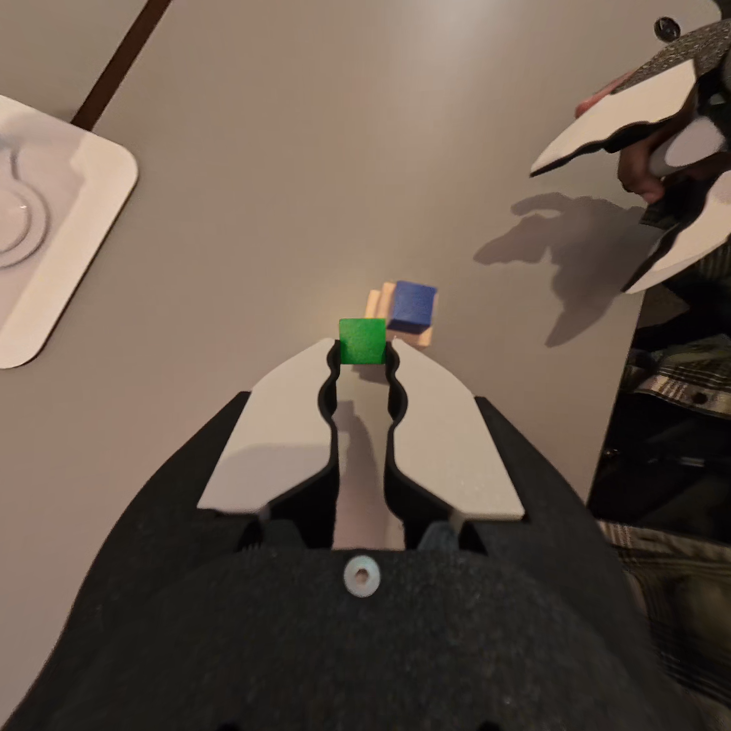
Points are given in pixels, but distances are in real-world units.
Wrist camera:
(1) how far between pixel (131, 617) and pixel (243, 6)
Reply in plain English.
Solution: My estimate is 50.9 cm.
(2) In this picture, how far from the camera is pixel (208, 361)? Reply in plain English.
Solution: It's 28.1 cm away.
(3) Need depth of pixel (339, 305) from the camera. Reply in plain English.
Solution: The depth is 29.8 cm.
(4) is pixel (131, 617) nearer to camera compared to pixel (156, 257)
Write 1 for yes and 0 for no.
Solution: 1
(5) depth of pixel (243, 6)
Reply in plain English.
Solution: Approximately 32.4 cm.
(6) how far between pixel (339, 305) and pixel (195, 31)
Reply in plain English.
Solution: Best guess: 32.2 cm.
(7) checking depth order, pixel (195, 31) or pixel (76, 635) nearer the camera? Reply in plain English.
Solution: Pixel (76, 635) is closer.
